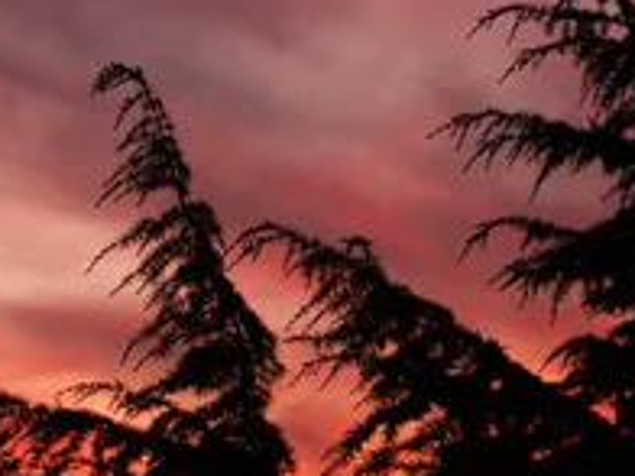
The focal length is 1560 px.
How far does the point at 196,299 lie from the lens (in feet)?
57.7

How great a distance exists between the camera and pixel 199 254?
56.9 ft

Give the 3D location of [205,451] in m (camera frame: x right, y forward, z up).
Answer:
(-0.68, 9.51, -1.29)

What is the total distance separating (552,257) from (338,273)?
475 cm

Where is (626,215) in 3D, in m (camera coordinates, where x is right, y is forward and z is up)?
(2.83, 14.35, 0.21)

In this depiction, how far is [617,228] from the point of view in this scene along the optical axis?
46.3 feet

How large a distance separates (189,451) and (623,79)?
277 inches

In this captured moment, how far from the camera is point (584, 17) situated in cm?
1470

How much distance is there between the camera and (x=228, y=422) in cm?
1789

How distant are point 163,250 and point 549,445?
9.31 m

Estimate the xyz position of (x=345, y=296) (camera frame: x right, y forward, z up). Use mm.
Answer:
(169, 9641, -358)

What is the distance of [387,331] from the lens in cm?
919

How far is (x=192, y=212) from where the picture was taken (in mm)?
17319

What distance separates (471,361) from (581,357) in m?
6.43

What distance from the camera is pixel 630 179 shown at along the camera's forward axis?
14610mm

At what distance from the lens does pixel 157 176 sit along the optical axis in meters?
17.5
